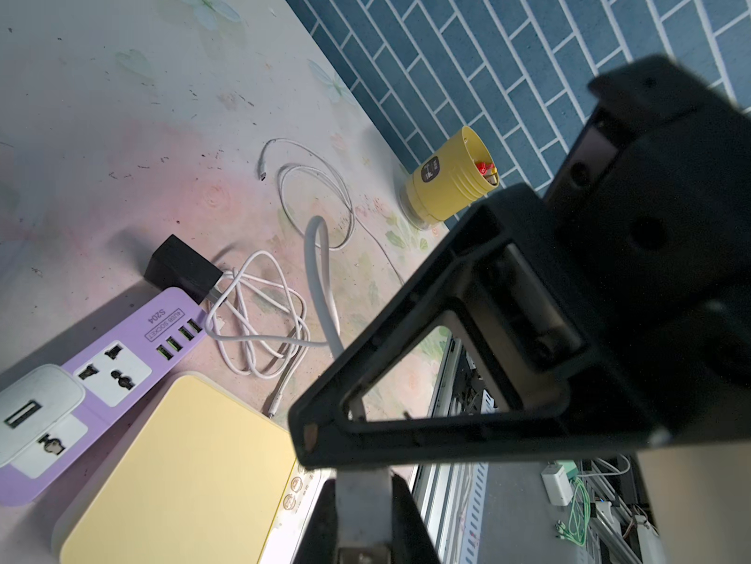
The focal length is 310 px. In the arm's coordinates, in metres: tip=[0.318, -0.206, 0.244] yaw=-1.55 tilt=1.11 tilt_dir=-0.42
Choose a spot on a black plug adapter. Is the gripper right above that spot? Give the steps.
Black plug adapter: at (178, 267)
Going straight down, the gripper lands at: (364, 480)
Error right in the image ≈ -0.045 m
Error up in the image ≈ 0.146 m
Image right, in the arm's axes = (cos(yaw), sin(yaw)) = (cos(-1.55), sin(-1.55)) = (0.021, -1.000)
Image up, in the arm's axes = (-sin(yaw), cos(yaw)) = (1.000, 0.021)
Move = error right × image right + error up × image up = -0.045 × (0.021, -1.000) + 0.146 × (1.000, 0.021) = (0.145, 0.048) m
Target = tip + move = (0.318, -0.206) + (0.145, 0.048) = (0.463, -0.158) m
Distance to move = √(0.145² + 0.048²) = 0.153 m
Lined up (within 0.02 m)? 0.153 ≥ 0.02, so no
